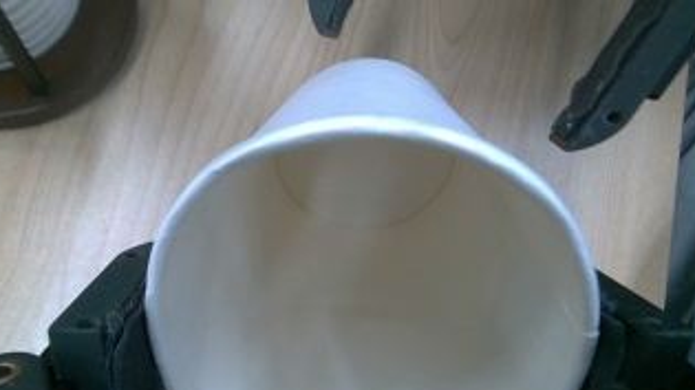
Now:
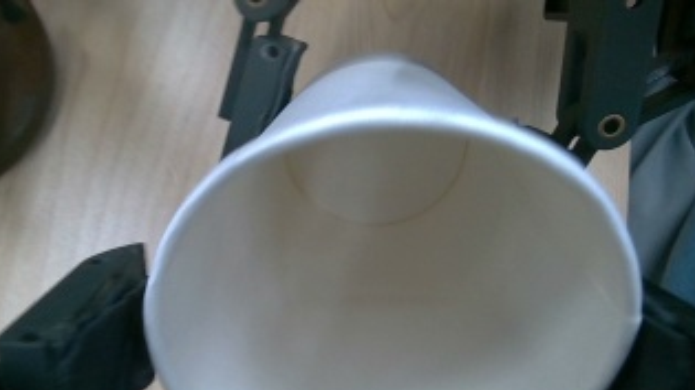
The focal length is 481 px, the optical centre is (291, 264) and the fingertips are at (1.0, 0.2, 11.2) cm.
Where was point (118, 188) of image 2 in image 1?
[191, 128]
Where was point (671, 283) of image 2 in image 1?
out of view
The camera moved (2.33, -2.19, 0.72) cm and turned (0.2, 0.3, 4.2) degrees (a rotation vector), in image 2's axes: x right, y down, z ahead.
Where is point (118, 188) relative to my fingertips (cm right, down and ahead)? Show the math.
In image 1: (191, 128)
Lens distortion: small
Corrected for the turn = (191, 128) rotated by (-0.2, -0.3, -4.2) degrees = (179, 137)
Disparity in x = 179 - 118 = 61 px
Pixels from centre = 179 - 291 = -112 px
Depth = (focal length · move right - pixels from centre · move ahead) / disparity = (481 · 2.33 - (-112) · 0.72) / 61 = (1120.73 - (-80.64)) / 61 = 1201.37 / 61 = 19.7 cm
Right of the camera = (x - centre x) · depth / focal length = (118 - 291) · 19.7 / 481 = -7.1 cm
Down from the camera = (y - centre y) · depth / focal length = (188 - 264) · 19.7 / 481 = -3.1 cm
From the fingertips = (right, down, depth) - fingertips = (-7.1, -3.1, 19.7) - (1.0, 0.2, 11.2) = (-8.1, -3.3, 8.5) cm
Would the fingertips close on that exact spot? no
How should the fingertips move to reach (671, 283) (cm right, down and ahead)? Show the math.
In image 1: out of view, so can't triangulate
Depth by eye ≈ 19.2 cm
Right of the camera ≈ 15.4 cm
Down from the camera ≈ 0.7 cm
From the fingertips = (right, down, depth) - fingertips = (15.4, 0.7, 19.2) - (1.0, 0.2, 11.2) = (14.4, 0.5, 8.0) cm
Would the fingertips close on that exact spot? no
